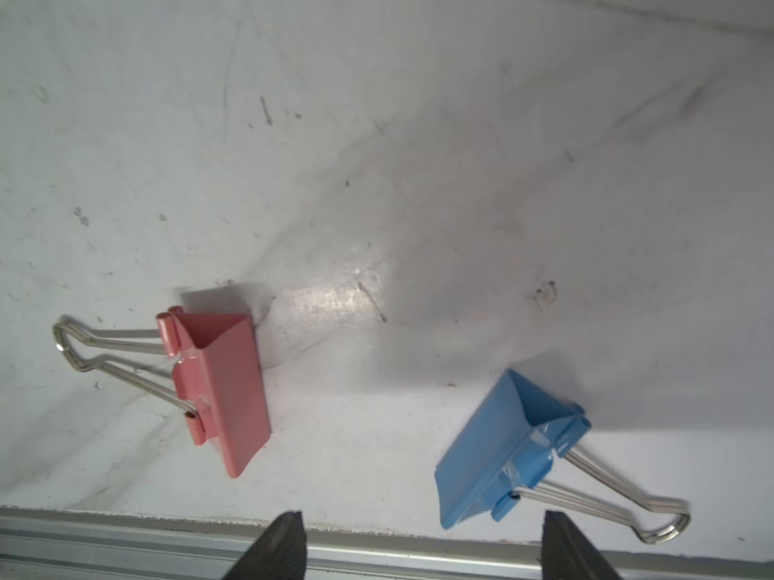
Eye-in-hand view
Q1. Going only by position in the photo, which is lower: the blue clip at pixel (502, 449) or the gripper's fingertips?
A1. the gripper's fingertips

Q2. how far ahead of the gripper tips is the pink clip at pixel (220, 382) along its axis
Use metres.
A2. 0.025 metres

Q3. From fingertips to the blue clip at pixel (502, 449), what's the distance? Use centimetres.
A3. 2.9 centimetres

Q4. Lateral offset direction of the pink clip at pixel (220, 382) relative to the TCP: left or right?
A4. left

